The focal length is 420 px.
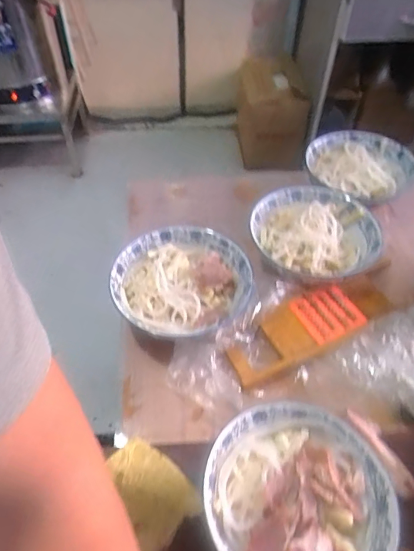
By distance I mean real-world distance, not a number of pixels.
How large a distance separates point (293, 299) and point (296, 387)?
0.14 metres

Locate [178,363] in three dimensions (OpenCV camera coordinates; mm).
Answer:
(-41, 126, 598)

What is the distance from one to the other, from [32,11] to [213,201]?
1.55 meters

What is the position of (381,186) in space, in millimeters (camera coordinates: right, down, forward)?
(336, -171, 825)

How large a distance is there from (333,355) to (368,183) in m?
0.39

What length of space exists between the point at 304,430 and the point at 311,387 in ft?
0.45

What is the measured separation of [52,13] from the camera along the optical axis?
199.8cm

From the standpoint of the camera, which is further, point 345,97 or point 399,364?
point 345,97

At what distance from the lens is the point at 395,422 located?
0.55 metres

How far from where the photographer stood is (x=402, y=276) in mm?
748

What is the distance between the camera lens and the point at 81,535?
217 millimetres

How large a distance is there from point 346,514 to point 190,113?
256.8 centimetres

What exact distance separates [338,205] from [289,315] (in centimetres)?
25.3

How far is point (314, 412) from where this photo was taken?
0.47 m

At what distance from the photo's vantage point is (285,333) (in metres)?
0.64

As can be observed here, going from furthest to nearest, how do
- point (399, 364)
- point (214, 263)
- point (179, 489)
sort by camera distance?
point (214, 263) > point (399, 364) > point (179, 489)

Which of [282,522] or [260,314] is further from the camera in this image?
[260,314]

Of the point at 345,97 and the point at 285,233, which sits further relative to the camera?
the point at 345,97

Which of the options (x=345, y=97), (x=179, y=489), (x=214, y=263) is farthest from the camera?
(x=345, y=97)

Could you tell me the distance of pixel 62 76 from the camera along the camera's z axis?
2271mm

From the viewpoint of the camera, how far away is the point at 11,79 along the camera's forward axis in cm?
201.4

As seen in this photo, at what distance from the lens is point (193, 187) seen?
997mm

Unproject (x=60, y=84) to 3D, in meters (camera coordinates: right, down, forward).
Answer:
(-0.787, -1.030, 2.288)
